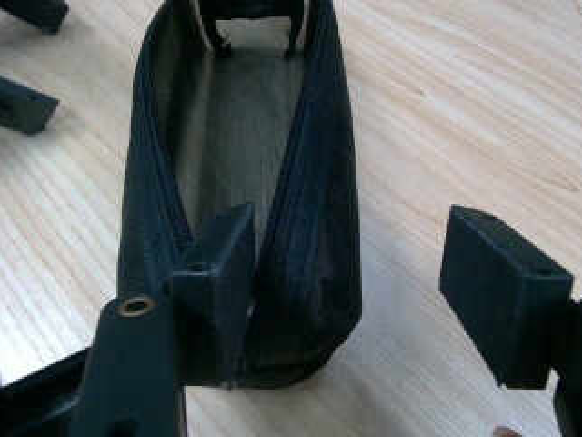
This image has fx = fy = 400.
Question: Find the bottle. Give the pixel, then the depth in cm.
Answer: No bottle in view, so I can't say.

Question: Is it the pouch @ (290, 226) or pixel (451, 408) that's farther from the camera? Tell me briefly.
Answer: Given the pouch @ (290, 226) and pixel (451, 408), the farther one from the lens is pixel (451, 408).

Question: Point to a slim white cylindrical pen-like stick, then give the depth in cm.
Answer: I can't see the slim white cylindrical pen-like stick here.

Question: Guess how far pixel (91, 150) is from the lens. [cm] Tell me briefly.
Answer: The depth of pixel (91, 150) is 20.6 centimetres.

